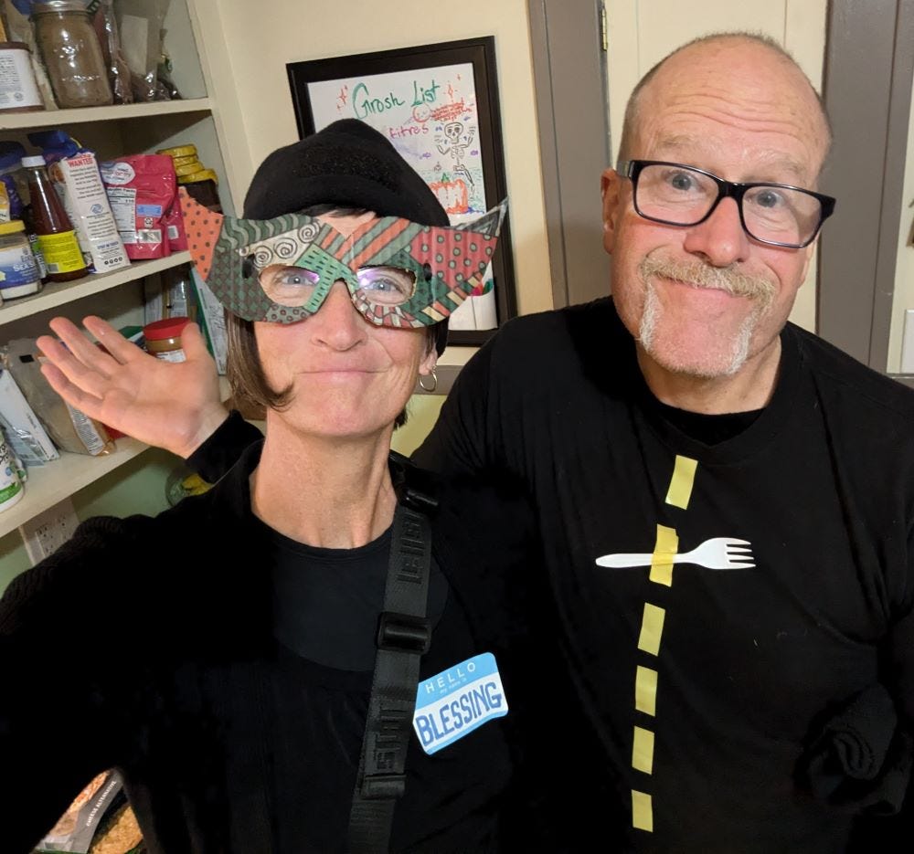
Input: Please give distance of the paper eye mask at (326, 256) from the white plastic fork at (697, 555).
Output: Estimated: 0.444 m.
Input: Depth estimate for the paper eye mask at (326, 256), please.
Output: Depth: 0.837 m.
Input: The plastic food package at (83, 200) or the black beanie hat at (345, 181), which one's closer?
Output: The black beanie hat is nearer.
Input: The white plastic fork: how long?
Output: 0.142 m end to end.
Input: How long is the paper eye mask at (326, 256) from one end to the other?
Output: About 0.231 m.
